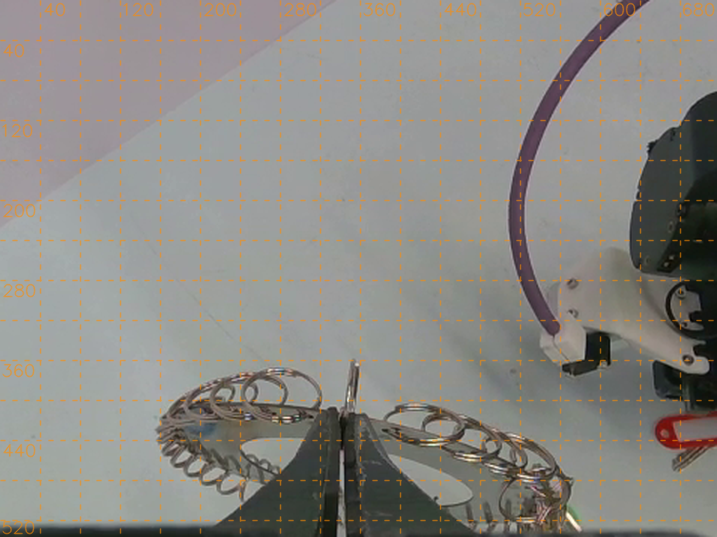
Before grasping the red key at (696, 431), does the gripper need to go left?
no
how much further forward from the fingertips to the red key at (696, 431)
0.12 metres
